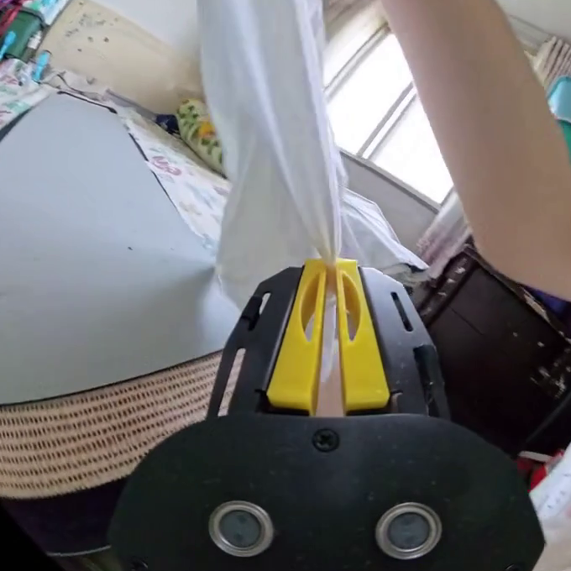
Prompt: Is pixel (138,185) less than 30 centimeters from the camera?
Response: no

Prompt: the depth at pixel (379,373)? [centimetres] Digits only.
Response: 6.7

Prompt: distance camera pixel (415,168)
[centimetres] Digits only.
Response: 155.3

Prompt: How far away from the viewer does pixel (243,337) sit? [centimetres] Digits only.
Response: 8.5

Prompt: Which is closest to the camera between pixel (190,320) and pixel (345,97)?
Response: pixel (190,320)

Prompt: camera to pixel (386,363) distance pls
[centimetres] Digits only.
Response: 6.9

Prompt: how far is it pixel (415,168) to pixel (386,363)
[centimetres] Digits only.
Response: 203.2

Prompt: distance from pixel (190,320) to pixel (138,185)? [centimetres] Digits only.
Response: 41.1

